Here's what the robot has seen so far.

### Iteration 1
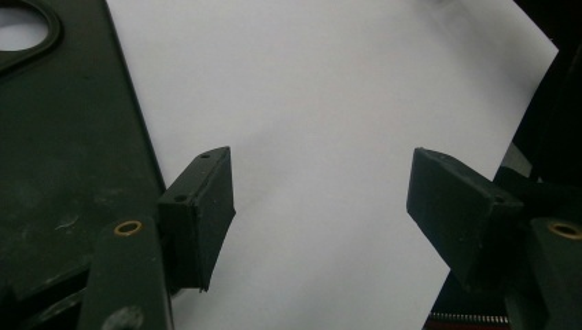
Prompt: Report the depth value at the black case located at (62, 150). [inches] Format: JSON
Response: {"answer_in": 4.7}

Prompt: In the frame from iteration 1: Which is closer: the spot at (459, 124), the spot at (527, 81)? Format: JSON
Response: {"answer": "spot at (459, 124)"}

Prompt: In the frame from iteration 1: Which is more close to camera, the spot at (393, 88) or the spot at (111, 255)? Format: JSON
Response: {"answer": "spot at (111, 255)"}


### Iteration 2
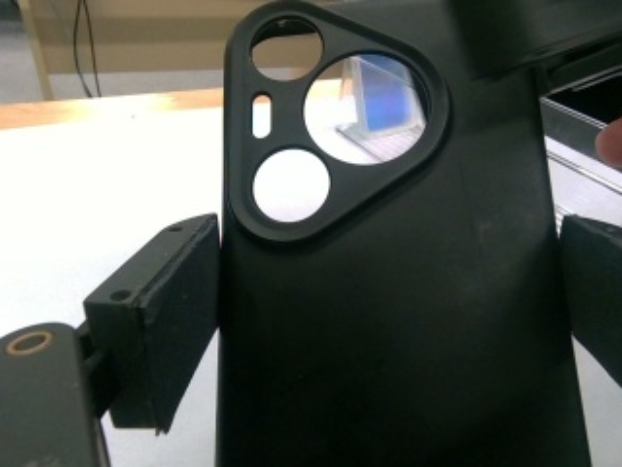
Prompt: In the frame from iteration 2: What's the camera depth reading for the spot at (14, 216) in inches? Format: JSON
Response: {"answer_in": 10.0}

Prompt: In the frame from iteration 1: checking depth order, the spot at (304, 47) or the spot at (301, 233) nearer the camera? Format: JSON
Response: {"answer": "spot at (301, 233)"}

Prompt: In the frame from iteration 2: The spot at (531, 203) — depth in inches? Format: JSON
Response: {"answer_in": 3.6}

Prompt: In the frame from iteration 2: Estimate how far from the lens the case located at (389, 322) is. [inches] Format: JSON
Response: {"answer_in": 3.6}

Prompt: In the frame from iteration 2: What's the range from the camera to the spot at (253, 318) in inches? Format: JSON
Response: {"answer_in": 3.7}

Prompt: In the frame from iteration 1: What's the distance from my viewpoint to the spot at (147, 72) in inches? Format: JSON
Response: {"answer_in": 6.3}

